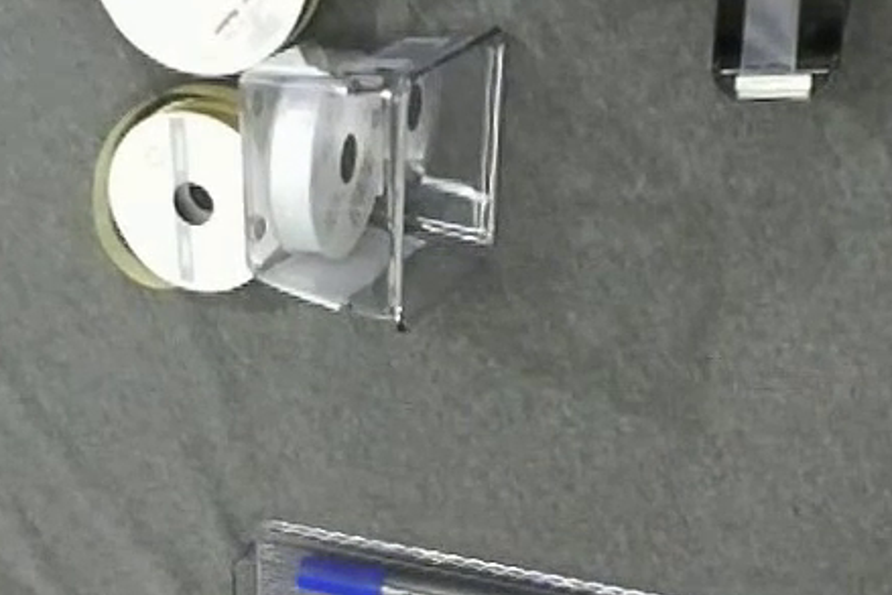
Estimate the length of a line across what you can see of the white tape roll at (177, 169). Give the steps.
True span ~ 8.3 cm
Opposite edges: (170, 104), (182, 287)
Span in the image = sqrt((182 - 170)**2 + (287 - 104)**2) = 183 px
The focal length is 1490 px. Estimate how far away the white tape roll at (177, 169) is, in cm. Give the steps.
Depth = focal length * true span / span in the image = 1490 * 8.3 / 183 = 67.6 cm
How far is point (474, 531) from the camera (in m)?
0.740
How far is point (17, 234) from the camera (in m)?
0.732
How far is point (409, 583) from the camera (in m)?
0.751
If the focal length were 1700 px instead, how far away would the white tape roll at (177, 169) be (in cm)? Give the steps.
Depth = focal length * true span / span in the image = 1700 * 8.3 / 183 = 77.1 cm
